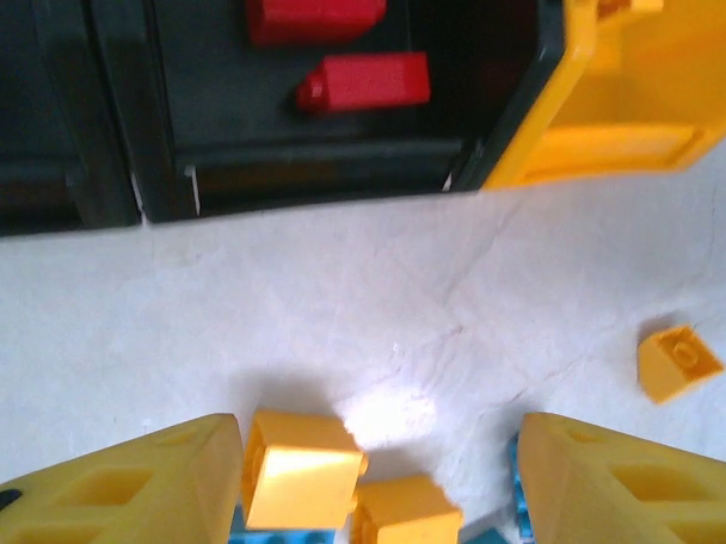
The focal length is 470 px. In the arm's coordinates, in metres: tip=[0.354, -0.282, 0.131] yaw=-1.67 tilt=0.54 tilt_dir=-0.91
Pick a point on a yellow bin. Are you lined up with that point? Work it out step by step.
Yellow bin: at (659, 73)
Going straight down, the gripper lands at: (270, 327)
Error right in the picture ~ 0.182 m
Error up in the picture ~ 0.113 m
Picture right, in the arm's axes = (cos(yaw), sin(yaw)) = (cos(-1.67), sin(-1.67)) = (-0.099, -0.995)
Picture up, in the arm's axes = (-sin(yaw), cos(yaw)) = (0.995, -0.099)
Move = error right * picture right + error up * picture up = 0.182 * (-0.099, -0.995) + 0.113 * (0.995, -0.099) = (0.094, -0.192) m
Goal = tip + move = (0.354, -0.282) + (0.094, -0.192) = (0.448, -0.474) m
Length of the move = sqrt(0.094**2 + (-0.192)**2) = 0.214 m
Lined up (within 0.02 m)? 0.214 >= 0.02, so no
